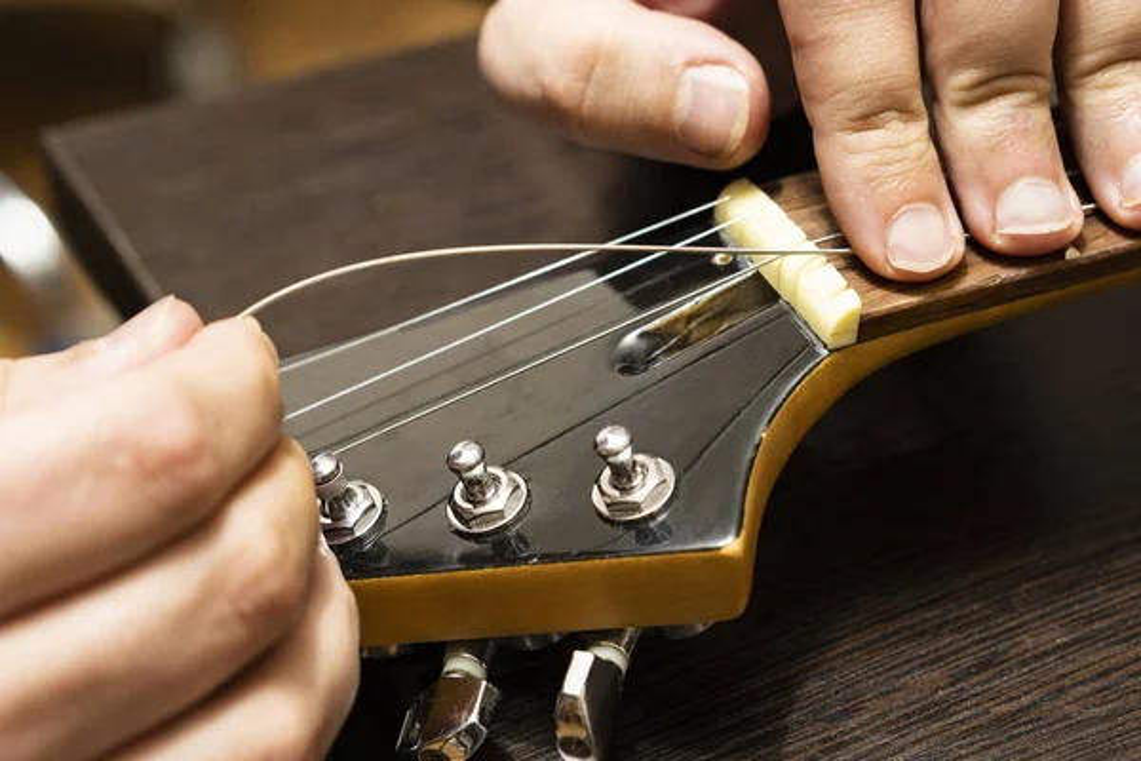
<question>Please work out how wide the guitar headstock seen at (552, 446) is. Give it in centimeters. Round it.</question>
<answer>8</answer>
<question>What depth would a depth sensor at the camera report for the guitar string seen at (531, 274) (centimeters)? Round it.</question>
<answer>31</answer>
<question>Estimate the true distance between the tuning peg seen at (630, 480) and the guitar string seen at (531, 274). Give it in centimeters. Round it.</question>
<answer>6</answer>
